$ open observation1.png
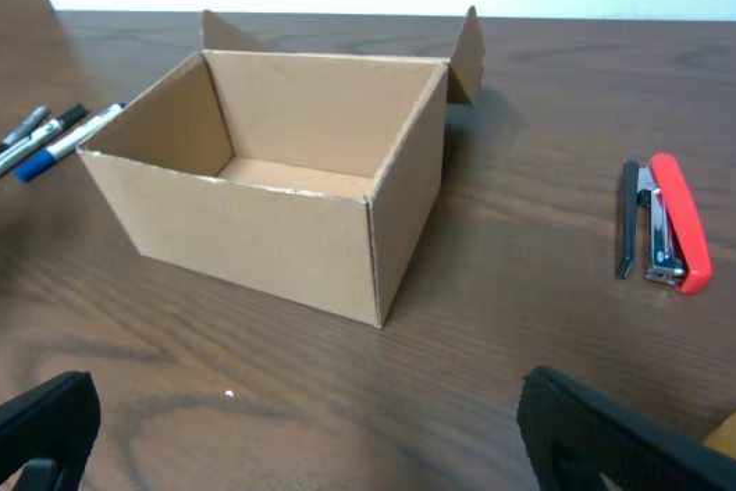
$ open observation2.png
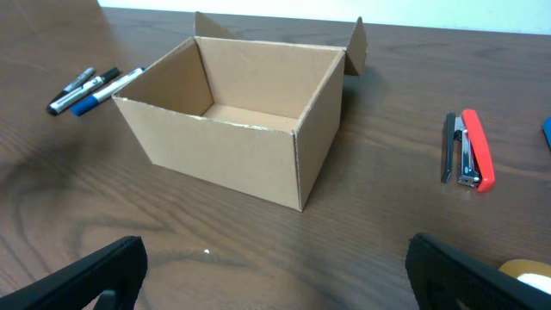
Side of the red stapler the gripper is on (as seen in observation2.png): left
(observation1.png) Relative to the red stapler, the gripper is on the left.
